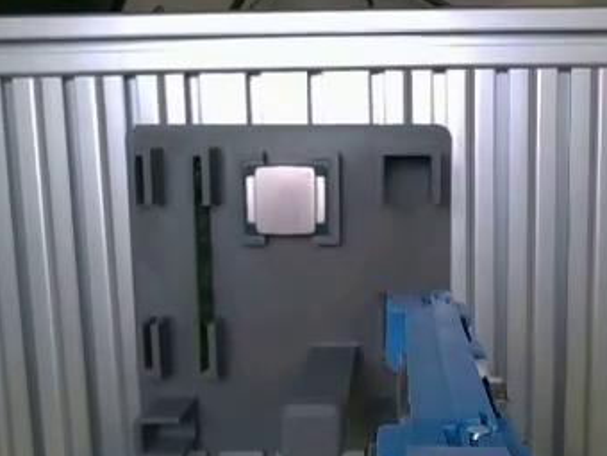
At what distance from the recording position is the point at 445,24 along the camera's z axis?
443mm

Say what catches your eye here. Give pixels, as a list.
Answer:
- disk (440, 390)

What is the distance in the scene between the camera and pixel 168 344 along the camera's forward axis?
18.50 inches

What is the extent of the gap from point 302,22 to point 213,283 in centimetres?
17.5

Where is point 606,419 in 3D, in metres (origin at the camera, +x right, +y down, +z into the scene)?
(0.203, 0.129, 0.451)

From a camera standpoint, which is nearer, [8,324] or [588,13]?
[588,13]

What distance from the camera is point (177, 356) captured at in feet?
1.550

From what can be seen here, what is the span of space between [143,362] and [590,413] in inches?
11.62

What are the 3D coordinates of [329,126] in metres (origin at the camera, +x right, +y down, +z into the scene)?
(0.017, -0.064, 0.450)

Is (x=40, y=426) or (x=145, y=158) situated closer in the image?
(x=145, y=158)

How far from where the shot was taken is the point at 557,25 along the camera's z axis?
17.13 inches

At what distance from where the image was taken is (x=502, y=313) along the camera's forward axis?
1.488ft

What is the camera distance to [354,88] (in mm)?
454

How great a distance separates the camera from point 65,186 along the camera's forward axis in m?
0.485

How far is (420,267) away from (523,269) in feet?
0.225

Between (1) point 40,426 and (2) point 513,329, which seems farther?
(1) point 40,426

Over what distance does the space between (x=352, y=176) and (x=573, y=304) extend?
16.8 centimetres

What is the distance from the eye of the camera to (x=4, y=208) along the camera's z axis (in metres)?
0.492
